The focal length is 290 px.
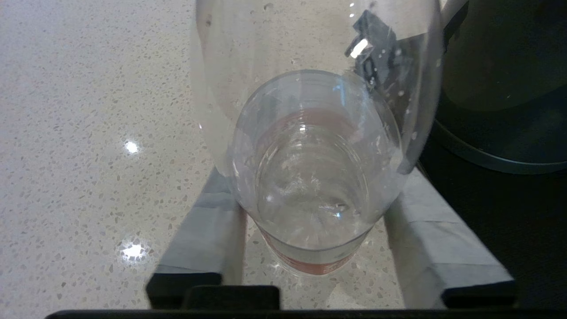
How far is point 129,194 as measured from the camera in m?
0.234

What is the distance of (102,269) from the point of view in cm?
20.8

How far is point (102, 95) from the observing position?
11.35 inches

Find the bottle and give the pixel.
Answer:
(310, 177)

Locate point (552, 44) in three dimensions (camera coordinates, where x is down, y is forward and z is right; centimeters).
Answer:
(-5.9, 14.0, 13.0)

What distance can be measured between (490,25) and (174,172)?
0.233 m

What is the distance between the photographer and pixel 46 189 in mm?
243

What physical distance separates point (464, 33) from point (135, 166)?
0.845ft

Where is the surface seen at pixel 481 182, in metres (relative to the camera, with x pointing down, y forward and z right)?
(0.013, 0.209, 0.144)

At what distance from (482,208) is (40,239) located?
0.331 metres

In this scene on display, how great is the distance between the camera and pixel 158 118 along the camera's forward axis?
26.8 centimetres

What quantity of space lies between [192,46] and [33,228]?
0.221 meters

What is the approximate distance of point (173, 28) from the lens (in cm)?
32.7

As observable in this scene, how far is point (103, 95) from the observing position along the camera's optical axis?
0.943 ft

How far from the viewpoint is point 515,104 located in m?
0.172

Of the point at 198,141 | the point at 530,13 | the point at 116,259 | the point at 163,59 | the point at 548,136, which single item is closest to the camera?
the point at 530,13

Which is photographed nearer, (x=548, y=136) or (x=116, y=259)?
(x=548, y=136)

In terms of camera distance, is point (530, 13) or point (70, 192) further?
point (70, 192)
